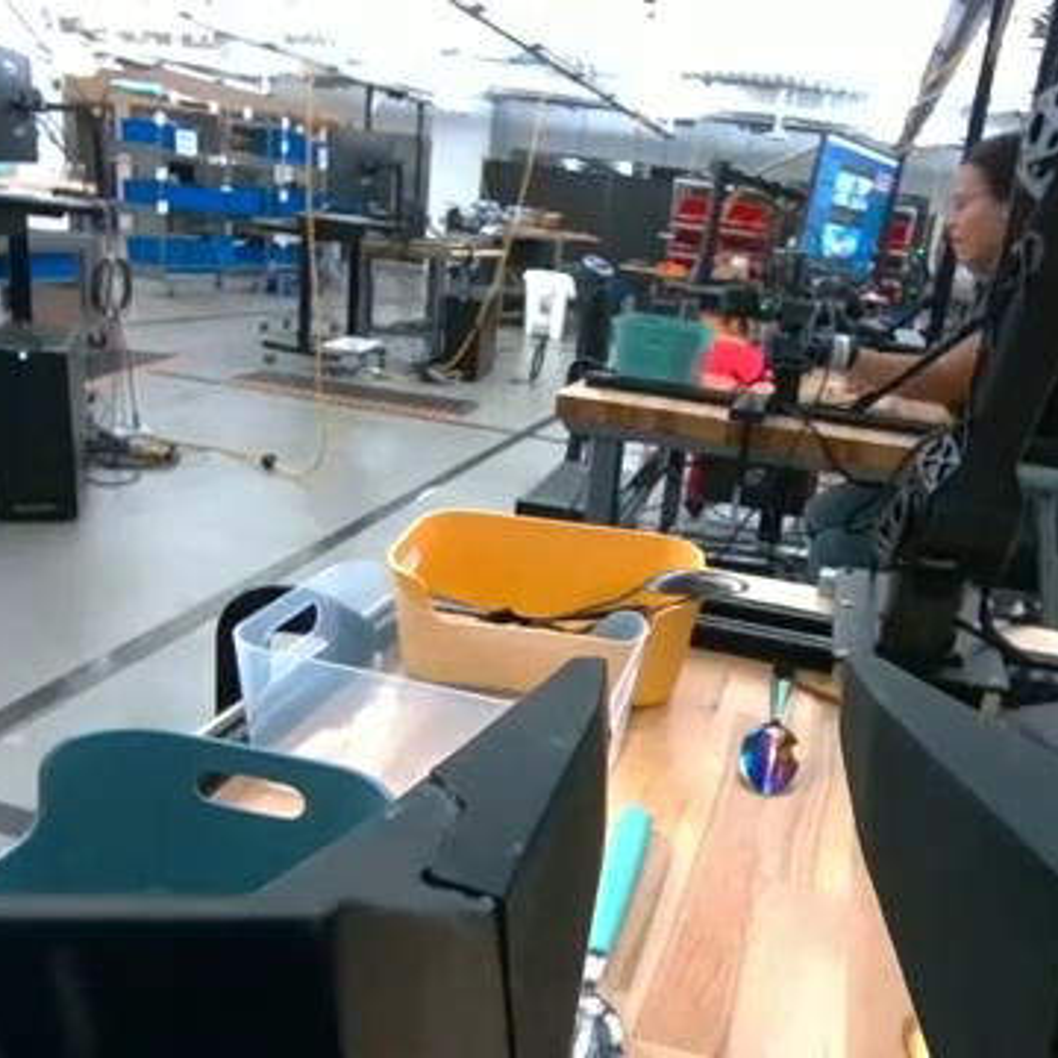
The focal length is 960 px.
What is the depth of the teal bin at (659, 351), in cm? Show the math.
Actual size ≈ 19.5 cm
Edge pixels: (615, 342), (705, 355)
Size in the image = √((705 - 615)² + (355 - 342)²) = 91 px
Distance = focal length · actual size / size in the image = 960 · 19.5 / 91 = 205.7 cm
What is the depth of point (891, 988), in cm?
40.9
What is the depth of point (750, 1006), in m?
0.390
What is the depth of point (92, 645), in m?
2.422
